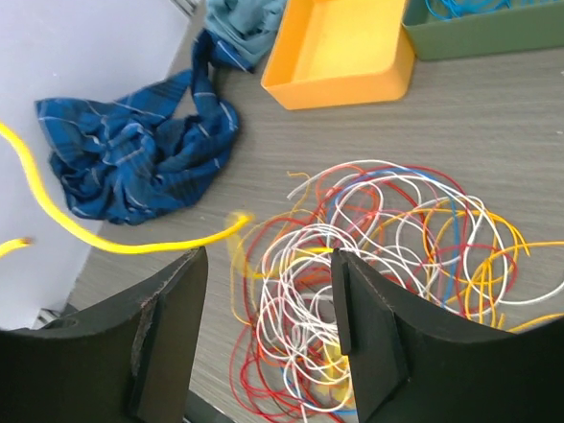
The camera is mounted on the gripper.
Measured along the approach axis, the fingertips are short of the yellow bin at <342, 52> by 42 centimeters.
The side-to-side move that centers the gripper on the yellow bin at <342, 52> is 9 centimeters right.
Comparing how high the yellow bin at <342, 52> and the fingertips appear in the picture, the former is higher.
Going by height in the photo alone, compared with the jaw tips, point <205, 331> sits lower.
